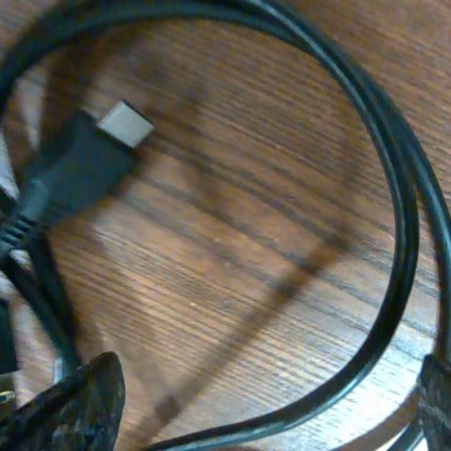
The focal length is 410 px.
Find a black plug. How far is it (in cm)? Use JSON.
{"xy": [88, 158], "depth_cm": 11.0}
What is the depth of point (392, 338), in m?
0.131
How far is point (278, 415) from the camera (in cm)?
13.3
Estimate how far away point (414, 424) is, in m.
0.134
